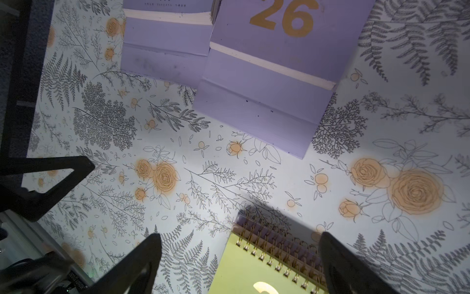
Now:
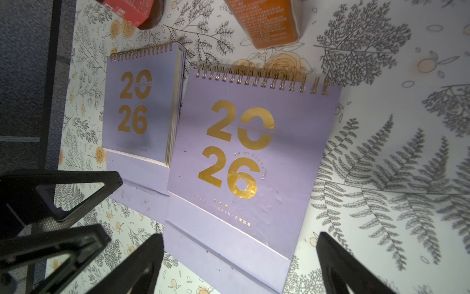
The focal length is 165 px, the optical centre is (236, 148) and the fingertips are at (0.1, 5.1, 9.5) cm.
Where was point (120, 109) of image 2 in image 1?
out of view
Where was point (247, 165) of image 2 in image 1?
[305, 4]
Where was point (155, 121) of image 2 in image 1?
out of view
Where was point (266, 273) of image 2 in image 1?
[306, 109]
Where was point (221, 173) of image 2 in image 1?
[276, 15]
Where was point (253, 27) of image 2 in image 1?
out of view
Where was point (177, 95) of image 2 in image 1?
out of view
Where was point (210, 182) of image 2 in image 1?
[263, 26]
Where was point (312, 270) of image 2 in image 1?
[348, 102]
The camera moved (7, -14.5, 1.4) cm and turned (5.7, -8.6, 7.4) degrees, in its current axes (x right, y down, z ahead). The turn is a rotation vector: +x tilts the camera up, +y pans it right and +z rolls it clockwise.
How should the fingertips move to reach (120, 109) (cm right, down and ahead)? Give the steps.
Same point in image 1: out of view, so can't triangulate
Estimated depth ≈ 24.5 cm
Right of the camera ≈ -17.4 cm
Down from the camera ≈ -5.4 cm
Offset = (right, down, depth) − fingertips = (-17.4, -5.4, 24.5) − (0.1, 5.1, 9.5) = (-17.5, -10.5, 15.0) cm
Is that point where the fingertips would close? no
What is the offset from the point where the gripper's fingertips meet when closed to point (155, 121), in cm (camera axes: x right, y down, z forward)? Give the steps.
Same point in image 1: out of view, so can't triangulate
Estimated depth ≈ 21.2 cm
Right of the camera ≈ -10.6 cm
Down from the camera ≈ -3.3 cm
Offset = (right, down, depth) − fingertips = (-10.6, -3.3, 21.2) − (0.1, 5.1, 9.5) = (-10.7, -8.4, 11.7) cm
Is that point where the fingertips would close? no
